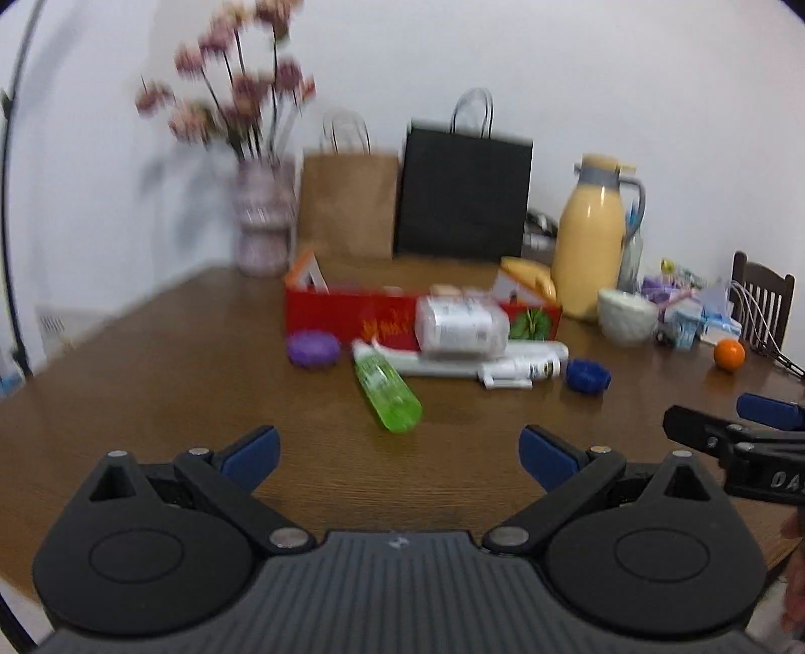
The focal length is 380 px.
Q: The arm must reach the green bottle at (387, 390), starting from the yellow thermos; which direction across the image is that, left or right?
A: left
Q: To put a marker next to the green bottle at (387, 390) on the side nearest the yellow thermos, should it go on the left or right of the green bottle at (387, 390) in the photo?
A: right
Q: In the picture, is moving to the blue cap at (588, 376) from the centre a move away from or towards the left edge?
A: away from
